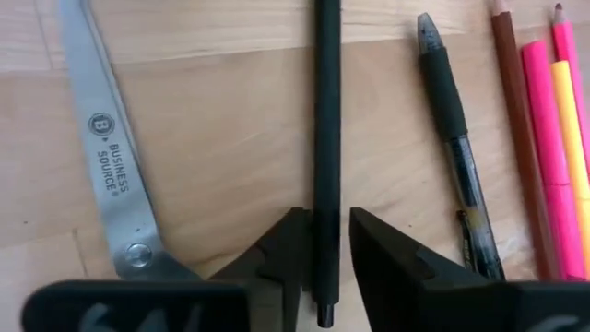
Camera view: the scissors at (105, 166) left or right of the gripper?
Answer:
Left.
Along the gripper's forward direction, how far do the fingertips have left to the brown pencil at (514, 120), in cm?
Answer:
~3.0 centimetres.
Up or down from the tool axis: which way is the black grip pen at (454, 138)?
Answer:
Up.
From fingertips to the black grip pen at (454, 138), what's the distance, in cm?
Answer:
~5.7 centimetres.
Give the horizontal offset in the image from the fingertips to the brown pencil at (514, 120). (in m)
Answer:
0.082 metres to the right.
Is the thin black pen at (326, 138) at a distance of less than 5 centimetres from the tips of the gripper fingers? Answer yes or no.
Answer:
Yes.
